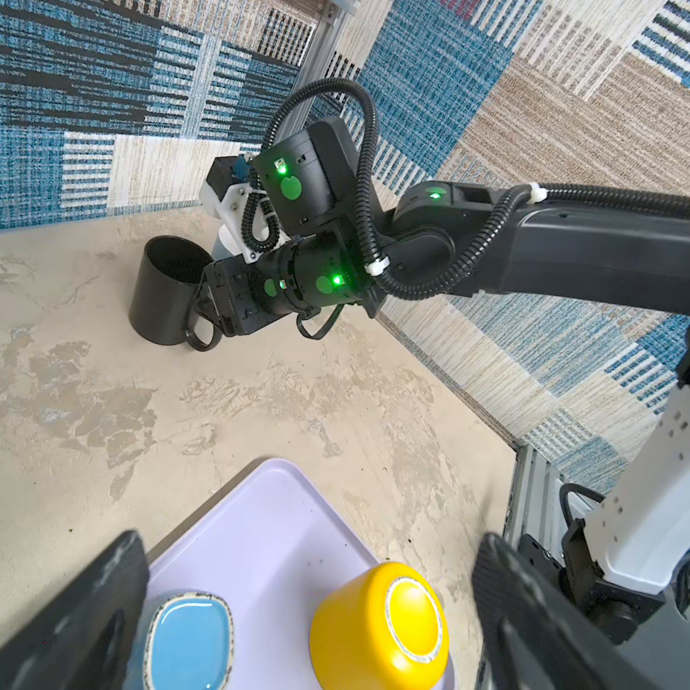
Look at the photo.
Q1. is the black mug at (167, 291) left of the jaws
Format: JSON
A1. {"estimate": true}

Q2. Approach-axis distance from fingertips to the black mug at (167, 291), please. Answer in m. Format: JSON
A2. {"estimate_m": 0.326}

